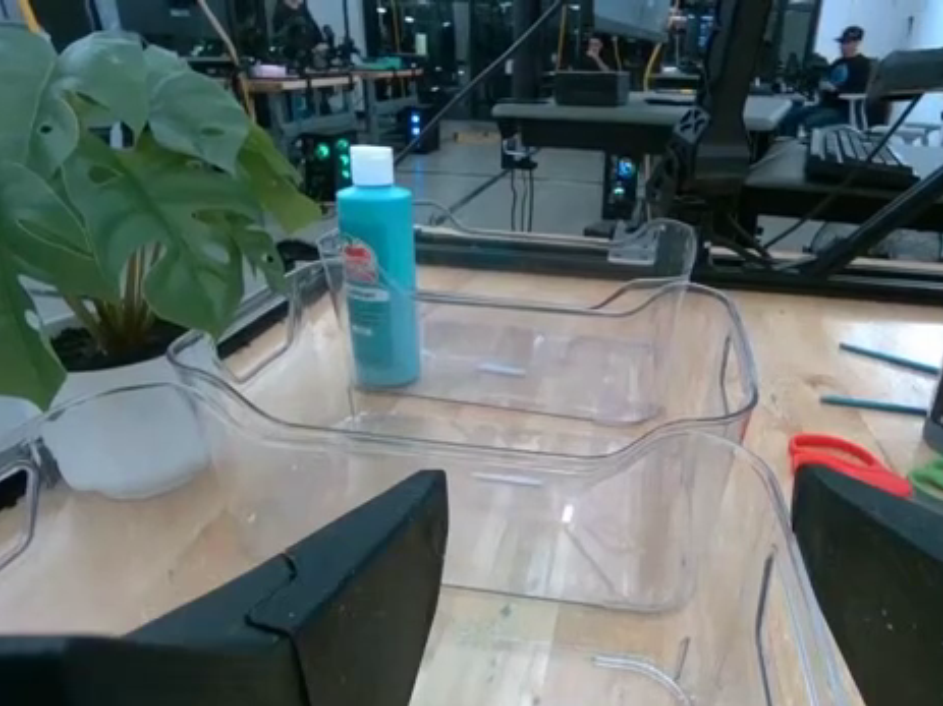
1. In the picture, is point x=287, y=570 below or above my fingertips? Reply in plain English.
Point x=287, y=570 appears below the fingertips in the picture.
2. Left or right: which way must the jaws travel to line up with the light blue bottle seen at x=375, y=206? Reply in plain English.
With respect to the fingers, the light blue bottle seen at x=375, y=206 is located on the left.
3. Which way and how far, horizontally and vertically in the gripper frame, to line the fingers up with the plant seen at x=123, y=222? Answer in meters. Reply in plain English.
The in-plane displacement from the gripper axis to the plant seen at x=123, y=222 amounts to 0.179 m to the left and 0.024 m up.
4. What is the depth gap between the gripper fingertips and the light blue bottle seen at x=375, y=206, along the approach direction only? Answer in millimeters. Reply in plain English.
Counting only the direction the gripper points, the light blue bottle seen at x=375, y=206 is ahead of the jaw tips by 335 mm.
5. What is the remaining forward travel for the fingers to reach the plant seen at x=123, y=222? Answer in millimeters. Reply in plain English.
Only counting the approach direction, the plant seen at x=123, y=222 is forward of the fingertip plane by 162 mm.
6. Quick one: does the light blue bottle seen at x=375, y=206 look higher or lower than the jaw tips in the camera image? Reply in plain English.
In the camera image, the light blue bottle seen at x=375, y=206 appears higher than the jaw tips.
